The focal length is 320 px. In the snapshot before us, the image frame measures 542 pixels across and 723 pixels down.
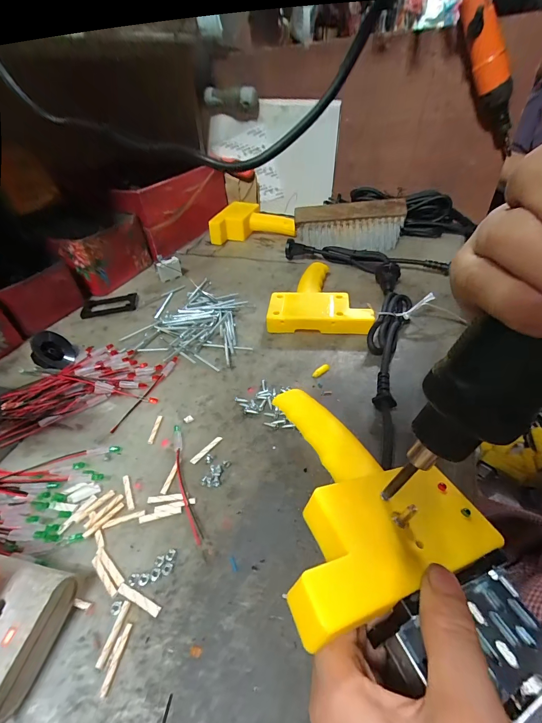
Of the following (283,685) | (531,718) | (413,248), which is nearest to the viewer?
(531,718)

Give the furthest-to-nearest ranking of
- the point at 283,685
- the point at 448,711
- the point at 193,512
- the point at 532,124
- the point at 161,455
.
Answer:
the point at 532,124 > the point at 161,455 > the point at 193,512 > the point at 283,685 > the point at 448,711

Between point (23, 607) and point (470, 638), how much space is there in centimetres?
21.9

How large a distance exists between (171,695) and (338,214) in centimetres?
62.3

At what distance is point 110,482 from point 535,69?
0.786 metres

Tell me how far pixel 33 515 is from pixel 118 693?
132 mm

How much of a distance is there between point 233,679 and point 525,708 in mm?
132

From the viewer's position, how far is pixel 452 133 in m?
0.560

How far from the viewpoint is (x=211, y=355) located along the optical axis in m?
0.370

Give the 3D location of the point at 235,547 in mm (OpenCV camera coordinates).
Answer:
(-24, 127, 217)

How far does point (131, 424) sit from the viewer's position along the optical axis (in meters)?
0.301

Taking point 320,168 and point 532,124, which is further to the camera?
point 532,124

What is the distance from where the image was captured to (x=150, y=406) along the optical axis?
0.317 metres

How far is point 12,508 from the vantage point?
0.237 m

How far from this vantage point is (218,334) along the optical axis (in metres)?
0.394

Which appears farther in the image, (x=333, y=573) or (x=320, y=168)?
(x=320, y=168)

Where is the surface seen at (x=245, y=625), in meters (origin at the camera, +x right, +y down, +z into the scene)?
(-0.015, 0.154, 0.186)

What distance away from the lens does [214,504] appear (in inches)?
9.44

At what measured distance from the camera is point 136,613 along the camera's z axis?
192mm

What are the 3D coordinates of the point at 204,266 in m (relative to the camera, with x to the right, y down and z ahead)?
(-0.114, -0.164, 0.549)

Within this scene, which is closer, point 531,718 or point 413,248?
point 531,718

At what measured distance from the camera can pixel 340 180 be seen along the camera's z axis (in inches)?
26.04

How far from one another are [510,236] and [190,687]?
0.829 ft
